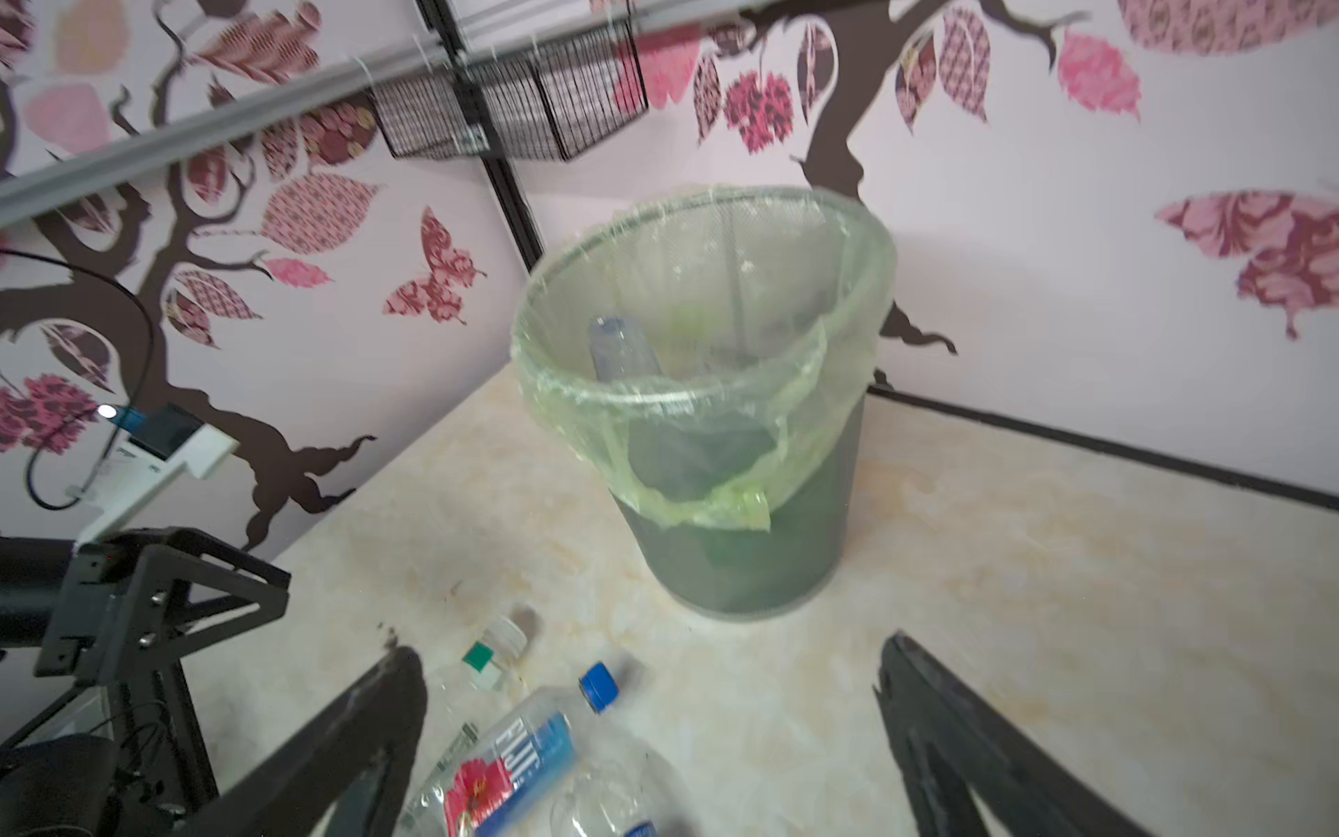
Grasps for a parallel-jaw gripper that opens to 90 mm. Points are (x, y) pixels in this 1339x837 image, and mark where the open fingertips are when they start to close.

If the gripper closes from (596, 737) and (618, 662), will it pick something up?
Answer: Yes

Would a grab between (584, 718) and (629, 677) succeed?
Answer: Yes

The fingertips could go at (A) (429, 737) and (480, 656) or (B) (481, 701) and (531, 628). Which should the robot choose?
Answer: B

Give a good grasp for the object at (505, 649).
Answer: [[464, 686], [540, 630]]

